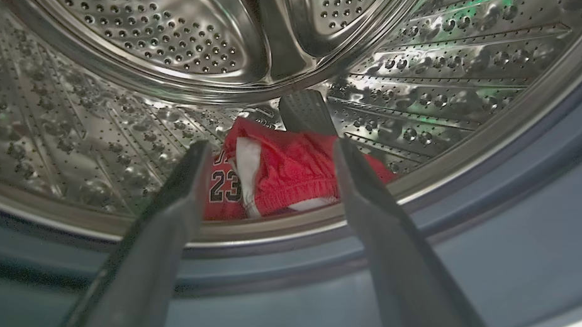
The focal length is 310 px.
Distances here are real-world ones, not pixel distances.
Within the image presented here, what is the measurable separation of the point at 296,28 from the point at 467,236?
337 mm

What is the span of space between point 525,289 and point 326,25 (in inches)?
14.62

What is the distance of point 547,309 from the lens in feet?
0.50

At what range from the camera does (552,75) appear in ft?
0.60

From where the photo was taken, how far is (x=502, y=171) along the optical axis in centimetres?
19.0

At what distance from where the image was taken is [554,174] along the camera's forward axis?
0.557ft

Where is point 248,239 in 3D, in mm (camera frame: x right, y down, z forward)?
(-29, 50, 210)

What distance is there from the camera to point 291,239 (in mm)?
210

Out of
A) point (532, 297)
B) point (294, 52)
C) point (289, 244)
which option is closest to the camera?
point (532, 297)

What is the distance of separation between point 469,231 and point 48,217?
0.22 metres

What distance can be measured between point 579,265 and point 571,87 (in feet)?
0.31

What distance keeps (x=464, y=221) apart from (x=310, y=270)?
98 millimetres

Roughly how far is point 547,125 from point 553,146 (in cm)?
1.5

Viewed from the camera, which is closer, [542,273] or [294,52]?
[542,273]

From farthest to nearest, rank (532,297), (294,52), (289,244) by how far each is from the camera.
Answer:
1. (294,52)
2. (289,244)
3. (532,297)

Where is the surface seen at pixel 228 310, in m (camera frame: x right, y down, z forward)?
(-0.036, 0.082, 0.181)

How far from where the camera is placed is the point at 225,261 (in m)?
0.20

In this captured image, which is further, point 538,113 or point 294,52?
point 294,52

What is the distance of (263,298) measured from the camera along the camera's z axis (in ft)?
0.62

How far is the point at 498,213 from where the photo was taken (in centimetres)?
18.4

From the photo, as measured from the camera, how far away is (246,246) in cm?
20.8

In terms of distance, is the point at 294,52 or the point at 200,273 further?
the point at 294,52

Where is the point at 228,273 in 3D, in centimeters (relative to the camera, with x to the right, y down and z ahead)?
(-3.9, 6.7, 19.4)
